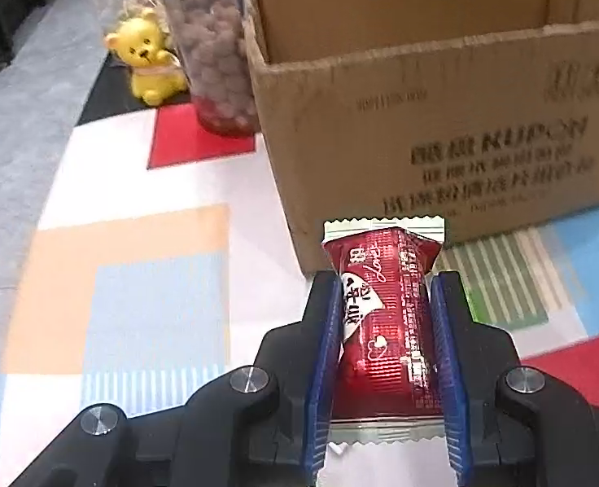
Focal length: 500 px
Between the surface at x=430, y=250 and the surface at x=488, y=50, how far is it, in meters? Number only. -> 0.118
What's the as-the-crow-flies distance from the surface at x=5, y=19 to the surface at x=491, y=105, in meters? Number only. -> 1.969
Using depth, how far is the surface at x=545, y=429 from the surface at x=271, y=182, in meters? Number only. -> 0.325
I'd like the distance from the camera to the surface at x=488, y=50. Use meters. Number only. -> 0.194
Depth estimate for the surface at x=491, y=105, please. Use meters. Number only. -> 0.220
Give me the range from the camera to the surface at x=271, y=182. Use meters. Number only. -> 0.376
